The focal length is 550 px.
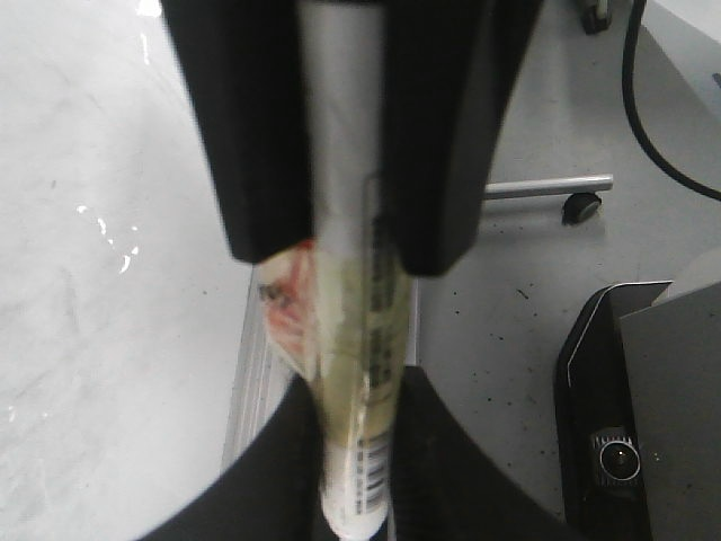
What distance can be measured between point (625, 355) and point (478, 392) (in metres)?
0.292

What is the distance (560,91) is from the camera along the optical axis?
1224 millimetres

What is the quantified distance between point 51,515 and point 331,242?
5.44 inches

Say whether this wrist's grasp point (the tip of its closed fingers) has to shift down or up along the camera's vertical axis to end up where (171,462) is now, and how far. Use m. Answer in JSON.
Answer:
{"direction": "down", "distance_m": 0.036}

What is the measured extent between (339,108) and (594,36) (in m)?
1.380

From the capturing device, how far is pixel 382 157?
0.066m

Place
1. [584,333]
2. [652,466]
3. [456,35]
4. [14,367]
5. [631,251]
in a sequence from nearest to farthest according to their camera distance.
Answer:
[456,35]
[14,367]
[652,466]
[584,333]
[631,251]

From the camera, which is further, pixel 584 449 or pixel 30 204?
pixel 584 449

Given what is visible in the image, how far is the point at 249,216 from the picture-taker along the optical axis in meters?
0.073

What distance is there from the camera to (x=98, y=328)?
0.179m

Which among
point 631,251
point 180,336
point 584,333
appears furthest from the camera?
point 631,251

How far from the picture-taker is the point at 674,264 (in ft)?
3.318

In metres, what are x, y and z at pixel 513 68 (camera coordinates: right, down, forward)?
(0.019, -0.022, 0.070)

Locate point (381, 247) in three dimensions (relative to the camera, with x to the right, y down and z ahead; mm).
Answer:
(3, 0, 77)

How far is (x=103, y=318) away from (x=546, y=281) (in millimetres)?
979

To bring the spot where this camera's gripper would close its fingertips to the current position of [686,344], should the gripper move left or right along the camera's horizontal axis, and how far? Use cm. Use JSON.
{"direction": "right", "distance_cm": 35.8}

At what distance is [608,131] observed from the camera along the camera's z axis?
115.4 cm

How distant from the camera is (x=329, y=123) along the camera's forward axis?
0.066 metres

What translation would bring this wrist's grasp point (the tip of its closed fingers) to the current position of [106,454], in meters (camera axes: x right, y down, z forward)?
(-0.077, 0.030, 0.053)

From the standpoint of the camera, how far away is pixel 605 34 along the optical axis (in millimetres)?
1249

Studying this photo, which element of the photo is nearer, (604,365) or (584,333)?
(604,365)

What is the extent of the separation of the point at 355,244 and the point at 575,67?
131.7 cm

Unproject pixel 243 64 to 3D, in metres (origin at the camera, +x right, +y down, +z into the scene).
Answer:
(-0.013, -0.020, 0.061)

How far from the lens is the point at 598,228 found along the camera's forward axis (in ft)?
3.510

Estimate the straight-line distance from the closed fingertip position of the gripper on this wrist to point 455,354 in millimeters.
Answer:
959

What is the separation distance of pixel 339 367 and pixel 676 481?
0.713 metres

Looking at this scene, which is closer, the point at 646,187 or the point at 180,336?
the point at 180,336
